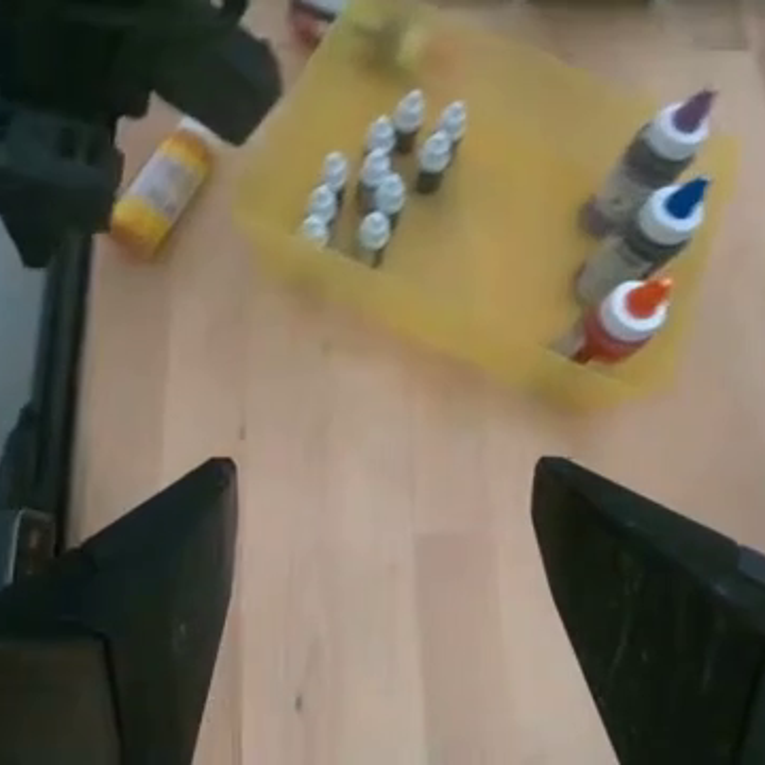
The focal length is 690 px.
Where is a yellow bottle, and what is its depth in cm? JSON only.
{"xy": [156, 198], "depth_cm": 41.2}
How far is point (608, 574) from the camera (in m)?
0.084
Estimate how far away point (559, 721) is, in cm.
35.5
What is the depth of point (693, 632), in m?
0.068
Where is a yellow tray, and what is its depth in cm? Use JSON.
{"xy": [468, 287], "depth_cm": 43.5}
